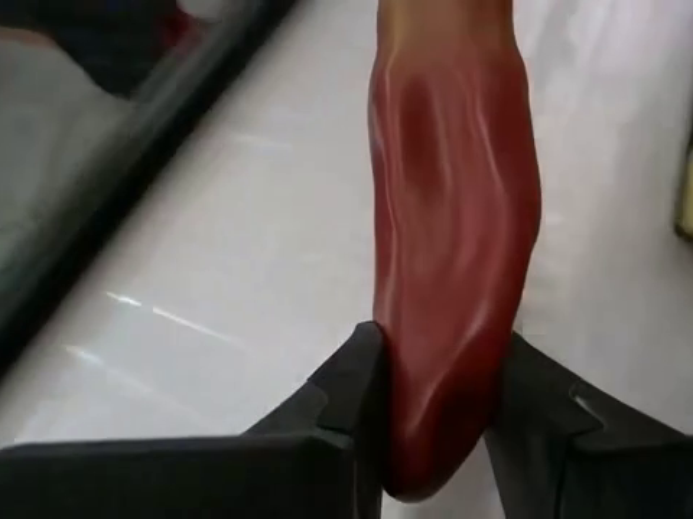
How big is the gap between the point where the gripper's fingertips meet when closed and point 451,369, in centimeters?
2.5

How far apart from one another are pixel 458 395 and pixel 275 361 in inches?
3.09

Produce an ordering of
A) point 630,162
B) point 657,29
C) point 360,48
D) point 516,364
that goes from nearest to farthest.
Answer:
point 516,364 → point 630,162 → point 657,29 → point 360,48

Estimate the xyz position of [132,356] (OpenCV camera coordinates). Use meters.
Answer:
(-0.072, 0.033, 0.165)

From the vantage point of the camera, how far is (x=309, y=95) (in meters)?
0.210

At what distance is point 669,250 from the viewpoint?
0.426ft

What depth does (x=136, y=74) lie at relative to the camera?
5.214ft

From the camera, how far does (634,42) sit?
17.3 centimetres

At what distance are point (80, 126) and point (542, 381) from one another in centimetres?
204.8

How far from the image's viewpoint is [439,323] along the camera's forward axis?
87mm

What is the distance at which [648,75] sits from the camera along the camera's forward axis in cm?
16.3

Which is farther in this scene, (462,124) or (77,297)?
(77,297)

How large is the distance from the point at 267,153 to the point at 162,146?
0.047 metres

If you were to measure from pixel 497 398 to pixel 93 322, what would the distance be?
0.495ft

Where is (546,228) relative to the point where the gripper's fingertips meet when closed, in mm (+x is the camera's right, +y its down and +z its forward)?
(44, -30, 37)

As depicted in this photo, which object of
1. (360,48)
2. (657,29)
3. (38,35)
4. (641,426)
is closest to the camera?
(641,426)

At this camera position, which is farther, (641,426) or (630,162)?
(630,162)

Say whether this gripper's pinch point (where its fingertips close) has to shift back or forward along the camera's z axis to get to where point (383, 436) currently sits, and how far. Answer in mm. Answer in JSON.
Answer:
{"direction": "back", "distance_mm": 28}

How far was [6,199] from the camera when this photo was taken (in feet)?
5.541

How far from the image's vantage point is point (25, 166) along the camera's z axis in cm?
175.6

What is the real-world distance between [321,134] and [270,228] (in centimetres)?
4.7

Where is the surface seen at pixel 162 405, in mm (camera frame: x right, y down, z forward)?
(-57, 46, 152)

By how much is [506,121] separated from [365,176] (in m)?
0.086

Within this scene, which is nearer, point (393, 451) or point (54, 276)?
point (393, 451)

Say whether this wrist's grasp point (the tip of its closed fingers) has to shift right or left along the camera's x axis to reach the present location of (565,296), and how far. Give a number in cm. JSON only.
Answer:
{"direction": "right", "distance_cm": 4.4}

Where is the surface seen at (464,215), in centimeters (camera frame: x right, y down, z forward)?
(2.4, -0.9, 9.3)

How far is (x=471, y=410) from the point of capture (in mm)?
84
